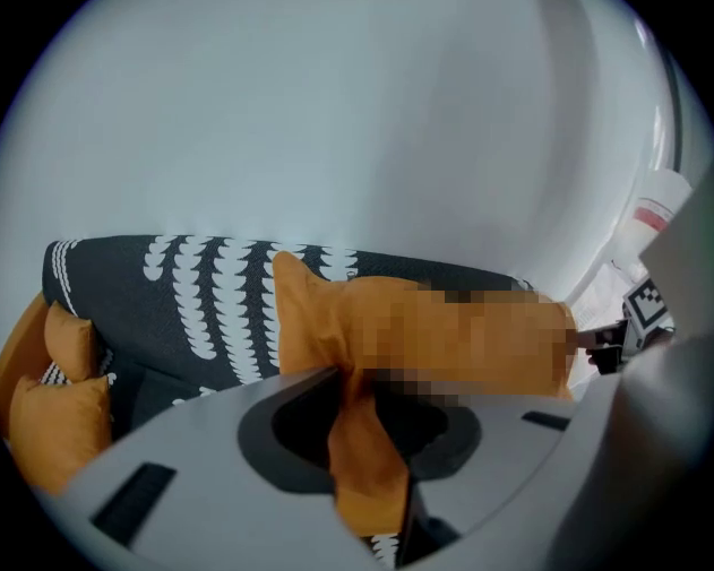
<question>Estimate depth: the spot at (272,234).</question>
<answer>about 7.7 in</answer>
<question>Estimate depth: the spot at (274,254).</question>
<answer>about 7.3 in</answer>
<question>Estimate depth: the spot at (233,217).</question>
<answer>about 6.9 in</answer>
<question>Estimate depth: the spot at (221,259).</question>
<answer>about 6.6 in</answer>
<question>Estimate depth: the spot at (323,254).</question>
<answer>about 7.9 in</answer>
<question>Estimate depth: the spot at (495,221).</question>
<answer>about 8.2 in</answer>
